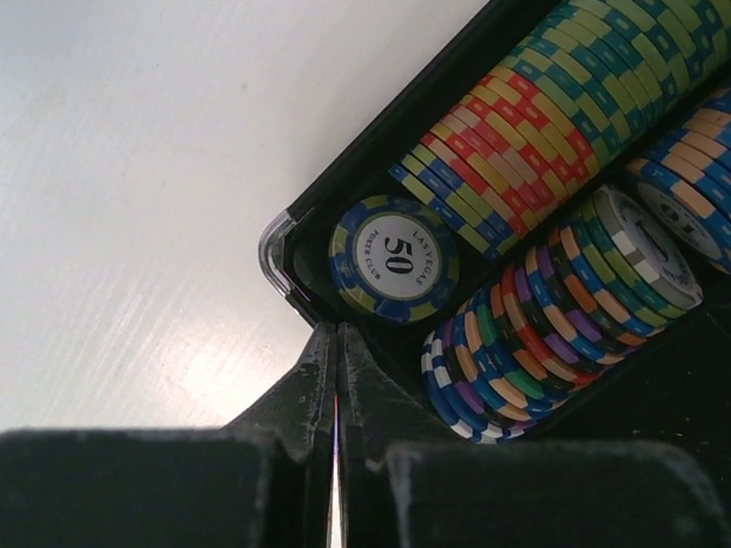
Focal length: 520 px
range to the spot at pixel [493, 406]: 6 in
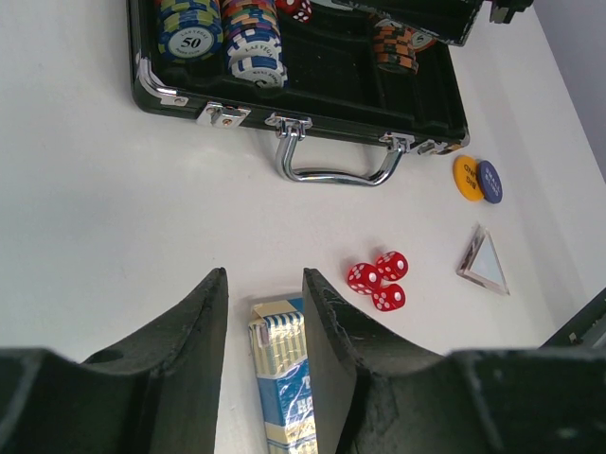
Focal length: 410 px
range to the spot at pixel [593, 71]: 26 in
